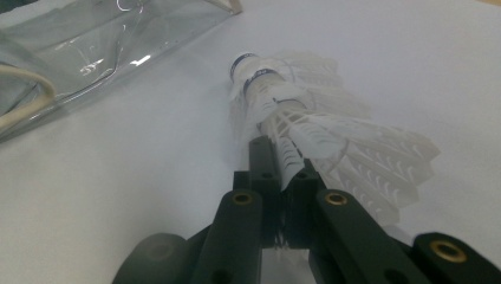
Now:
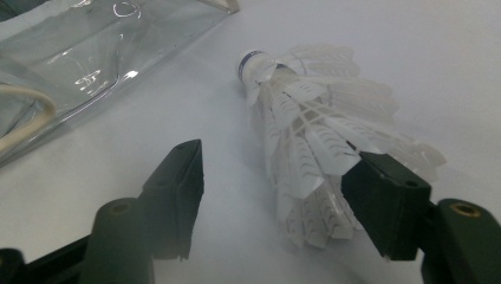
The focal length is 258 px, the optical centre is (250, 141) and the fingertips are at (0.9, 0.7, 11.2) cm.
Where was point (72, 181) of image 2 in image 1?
[63, 162]
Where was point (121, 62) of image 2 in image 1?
[120, 53]
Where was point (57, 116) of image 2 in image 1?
[56, 100]
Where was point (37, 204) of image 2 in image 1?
[28, 180]
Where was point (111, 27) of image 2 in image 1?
[114, 21]
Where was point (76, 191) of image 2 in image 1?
[65, 171]
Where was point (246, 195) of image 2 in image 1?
[222, 189]
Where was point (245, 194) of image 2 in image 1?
[221, 188]
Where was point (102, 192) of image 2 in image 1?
[89, 174]
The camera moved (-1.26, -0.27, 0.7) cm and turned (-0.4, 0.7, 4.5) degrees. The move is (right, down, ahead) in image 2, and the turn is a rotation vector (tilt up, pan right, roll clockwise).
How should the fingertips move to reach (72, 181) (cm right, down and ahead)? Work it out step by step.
Match in image 1: (63, 162)
Lens distortion: small
Corrected for the turn = (63, 162) rotated by (0.4, -0.7, -4.5) degrees = (60, 175)
Shift in x = 60 − 72 = -12 px
Pixels from centre = 60 − 250 = -190 px
Depth = (focal length × move right − pixels from centre × move ahead) / shift = (258 × (-1.26) − (-190) × 0.7) / (-12) = (-325.08 − (-133)) / (-12) = -192.08 / (-12) = 16.0 cm
Right of the camera = (x − centre x) × depth / focal length = (72 − 250) × 16.0 / 258 = -11.0 cm
Down from the camera = (y − centre y) × depth / focal length = (181 − 141) × 16.0 / 258 = 2.5 cm
Offset = (right, down, depth) − fingertips = (-11.0, 2.5, 16.0) − (0.9, 0.7, 11.2) = (-11.9, 1.8, 4.8) cm
Between the fingers? no
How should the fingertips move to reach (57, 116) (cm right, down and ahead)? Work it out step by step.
Match in image 1: (56, 100)
Lens distortion: small
Corrected for the turn = (56, 100) rotated by (0.4, -0.7, -4.5) degrees = (48, 113)
Shift in x = 48 − 57 = -9 px, too small to triangulate
Depth by eye ≈ 18.8 cm
Right of the camera ≈ -14.2 cm
Down from the camera ≈ -1.9 cm
Offset = (right, down, depth) − fingertips = (-14.2, -1.9, 18.8) − (0.9, 0.7, 11.2) = (-15.1, -2.6, 7.6) cm
Between the fingers? no
